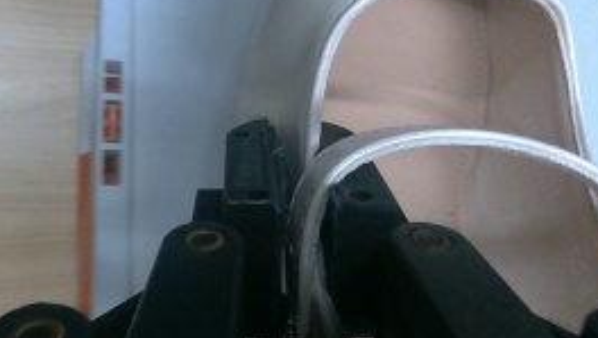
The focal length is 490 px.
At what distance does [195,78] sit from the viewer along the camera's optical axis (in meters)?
0.149

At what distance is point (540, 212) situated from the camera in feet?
0.485

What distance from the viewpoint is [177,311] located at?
0.191 ft

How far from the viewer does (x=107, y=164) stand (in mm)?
132

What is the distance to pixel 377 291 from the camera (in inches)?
3.19

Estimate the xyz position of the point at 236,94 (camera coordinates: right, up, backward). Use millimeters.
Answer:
(-20, 24, -155)

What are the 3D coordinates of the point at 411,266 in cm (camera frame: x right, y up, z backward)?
(1.5, -1.3, -7.0)

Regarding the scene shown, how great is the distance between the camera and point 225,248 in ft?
0.231

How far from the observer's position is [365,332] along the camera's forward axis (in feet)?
0.276

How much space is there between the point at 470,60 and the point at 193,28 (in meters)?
0.091

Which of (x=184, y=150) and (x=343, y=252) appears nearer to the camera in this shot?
(x=343, y=252)

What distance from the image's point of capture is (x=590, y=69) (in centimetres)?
23.7

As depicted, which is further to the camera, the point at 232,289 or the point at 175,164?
the point at 175,164

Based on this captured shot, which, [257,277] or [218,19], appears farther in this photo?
[218,19]

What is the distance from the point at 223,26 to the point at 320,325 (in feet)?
0.348

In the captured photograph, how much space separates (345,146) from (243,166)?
2.0cm

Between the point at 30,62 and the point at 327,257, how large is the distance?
27.2cm

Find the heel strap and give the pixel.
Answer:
[445, 141]
